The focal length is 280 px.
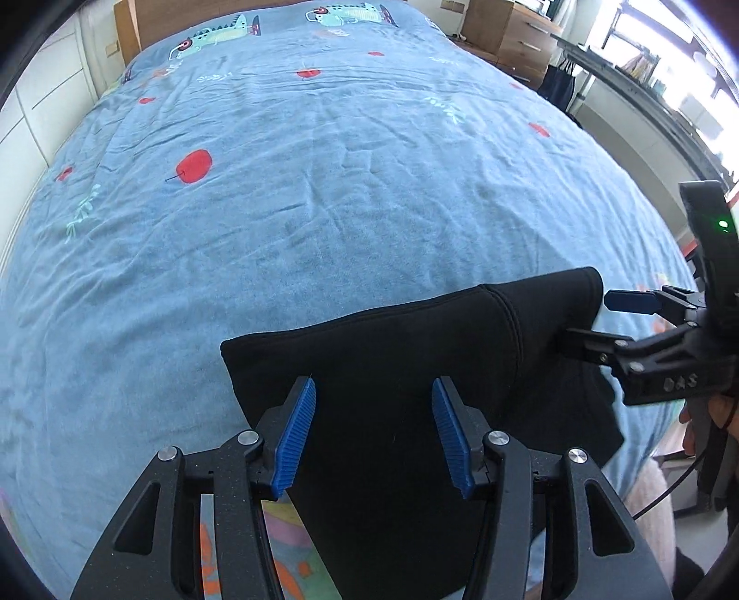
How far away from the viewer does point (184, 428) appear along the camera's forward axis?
14.6 centimetres

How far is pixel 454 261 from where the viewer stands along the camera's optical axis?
0.694 ft

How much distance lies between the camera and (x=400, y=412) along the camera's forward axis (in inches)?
5.13

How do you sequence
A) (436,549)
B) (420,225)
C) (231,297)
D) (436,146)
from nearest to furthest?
(436,549), (231,297), (420,225), (436,146)

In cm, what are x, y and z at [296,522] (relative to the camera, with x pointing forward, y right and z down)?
(12.9, -4.3, 12.4)

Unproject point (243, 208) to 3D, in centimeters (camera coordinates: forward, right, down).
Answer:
(21.3, -10.7, -8.7)

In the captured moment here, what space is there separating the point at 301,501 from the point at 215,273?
164 mm

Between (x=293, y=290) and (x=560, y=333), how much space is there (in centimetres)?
18.6

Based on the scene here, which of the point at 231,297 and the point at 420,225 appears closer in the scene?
the point at 231,297

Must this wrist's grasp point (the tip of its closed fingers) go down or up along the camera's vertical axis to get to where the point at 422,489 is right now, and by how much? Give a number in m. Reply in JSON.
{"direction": "down", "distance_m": 0.051}

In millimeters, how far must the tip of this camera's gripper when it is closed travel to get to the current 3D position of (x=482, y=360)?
59

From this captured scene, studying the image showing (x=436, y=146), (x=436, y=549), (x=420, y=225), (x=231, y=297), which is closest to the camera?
(x=436, y=549)

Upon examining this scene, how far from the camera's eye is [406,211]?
0.23m

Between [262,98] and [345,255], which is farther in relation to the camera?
[262,98]

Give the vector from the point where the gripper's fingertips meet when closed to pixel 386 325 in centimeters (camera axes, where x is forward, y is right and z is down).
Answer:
(1.0, 0.9, -2.8)

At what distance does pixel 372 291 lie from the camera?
0.636ft

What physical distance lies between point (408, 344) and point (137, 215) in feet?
0.92

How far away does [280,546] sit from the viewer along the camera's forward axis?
12.1cm

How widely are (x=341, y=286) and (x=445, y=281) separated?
7.6 centimetres

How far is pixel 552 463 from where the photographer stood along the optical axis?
0.207ft

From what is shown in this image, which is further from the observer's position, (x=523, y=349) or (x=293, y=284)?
(x=293, y=284)

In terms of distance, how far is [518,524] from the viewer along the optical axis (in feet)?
0.14

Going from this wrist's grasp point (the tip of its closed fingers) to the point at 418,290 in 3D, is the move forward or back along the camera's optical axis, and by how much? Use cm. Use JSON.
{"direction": "forward", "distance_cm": 6.7}

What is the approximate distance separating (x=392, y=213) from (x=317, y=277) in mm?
84

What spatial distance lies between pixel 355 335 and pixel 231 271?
11.7 cm

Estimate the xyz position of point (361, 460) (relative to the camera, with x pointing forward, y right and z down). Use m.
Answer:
(0.123, -0.004, 0.071)

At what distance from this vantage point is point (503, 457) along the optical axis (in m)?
0.07
